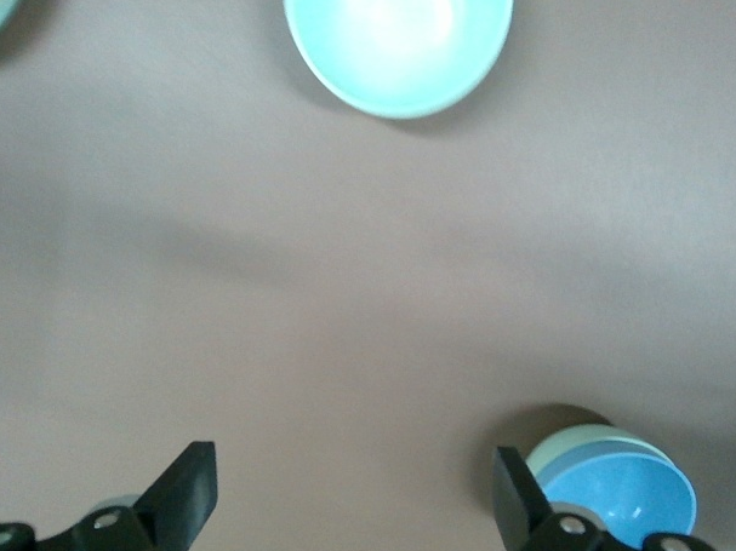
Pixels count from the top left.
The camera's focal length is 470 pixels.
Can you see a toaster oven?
nope
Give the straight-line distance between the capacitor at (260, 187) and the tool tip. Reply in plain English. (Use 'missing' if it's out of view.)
missing
Right or left: which way to slide the gripper toward the blue bowl at (622, 503)? Reply in plain English. (Use 'missing' if it's out of view.)
The answer is right.
